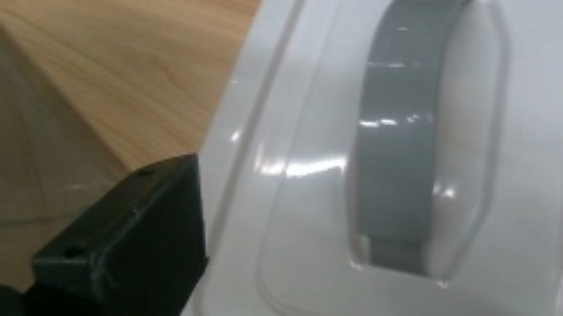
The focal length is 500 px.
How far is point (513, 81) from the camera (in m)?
0.203
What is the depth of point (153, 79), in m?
0.230
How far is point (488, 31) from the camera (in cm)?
21.4
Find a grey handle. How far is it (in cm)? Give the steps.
Position in the image: (398, 109)
Opposite edges: (360, 114), (432, 127)
Size in the image = √((432 - 360)² + (127 - 114)²) = 73 px
True size ≈ 2.2 cm
Distance from the camera = focal length × true size / size in the image = 500 × 2.2 / 73 = 15.1 cm
